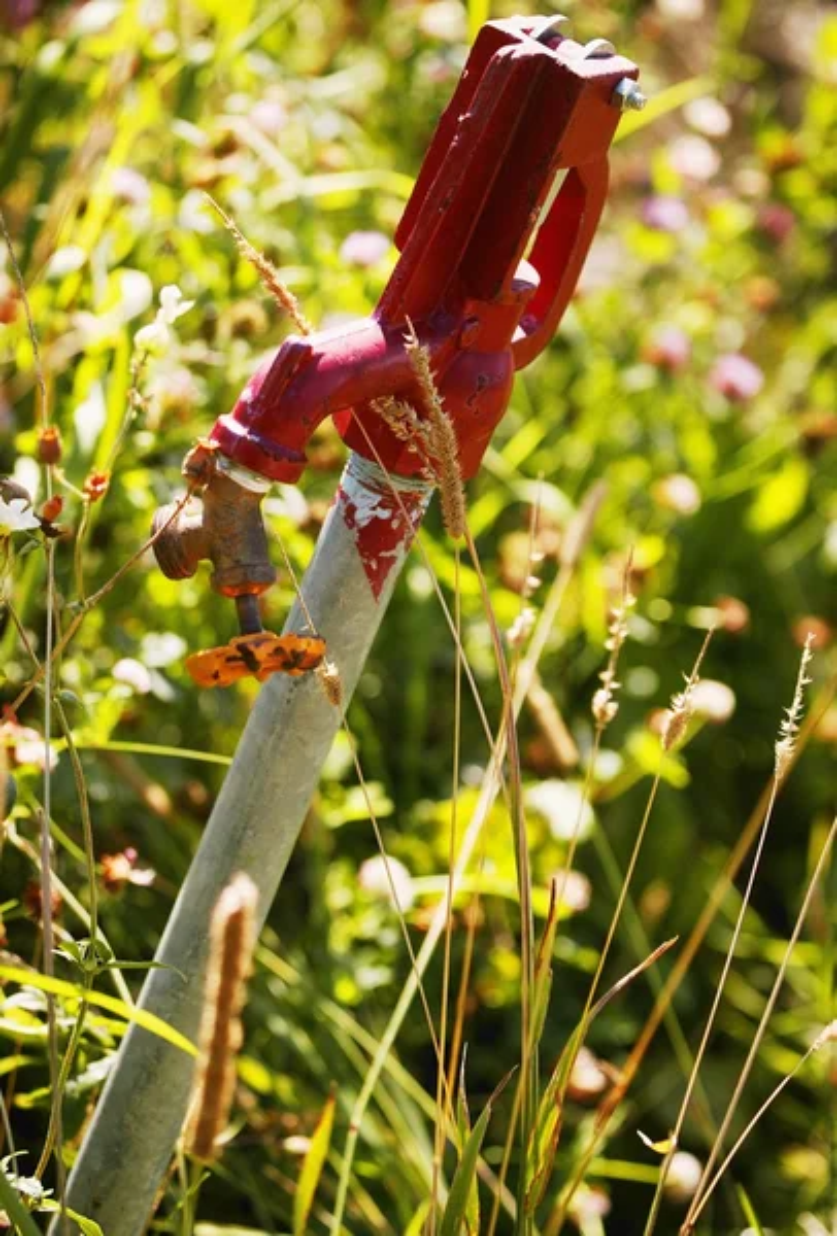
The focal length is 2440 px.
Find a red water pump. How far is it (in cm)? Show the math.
Position in the image: (440, 289)
Edges: (192, 666), (607, 48)
Apparent span = sqrt((607 - 192)^2 + (666 - 48)^2) = 744 px
Real span: about 28.0 cm
Distance from the camera = focal length * real span / apparent span = 2440 * 28.0 / 744 = 91.8 cm
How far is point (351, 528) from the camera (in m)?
0.953
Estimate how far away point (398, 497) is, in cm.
93.2
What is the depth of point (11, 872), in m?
1.142
